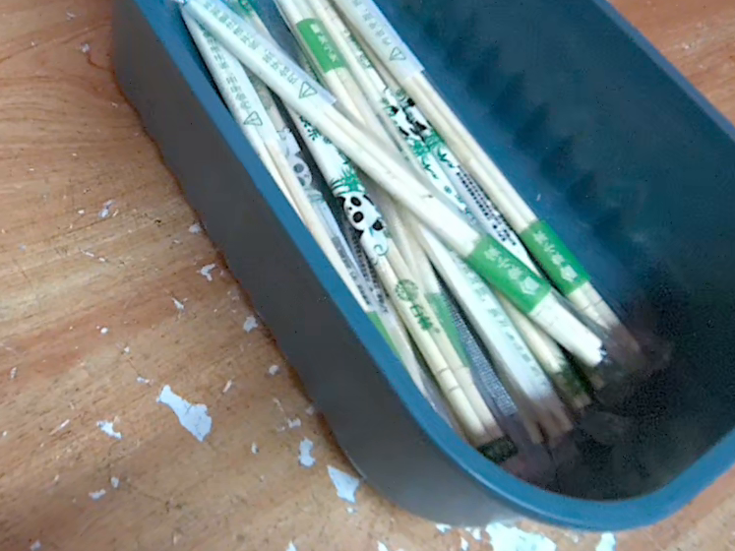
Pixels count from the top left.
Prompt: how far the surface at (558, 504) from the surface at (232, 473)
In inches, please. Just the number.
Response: 3.5

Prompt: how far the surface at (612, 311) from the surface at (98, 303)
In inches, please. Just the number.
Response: 7.6

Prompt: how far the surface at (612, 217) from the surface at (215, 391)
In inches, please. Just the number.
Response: 6.9

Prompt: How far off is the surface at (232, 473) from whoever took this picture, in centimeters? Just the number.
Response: 19.8

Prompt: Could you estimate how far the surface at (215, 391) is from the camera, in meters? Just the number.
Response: 0.208

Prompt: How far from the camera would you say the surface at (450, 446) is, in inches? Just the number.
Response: 6.4

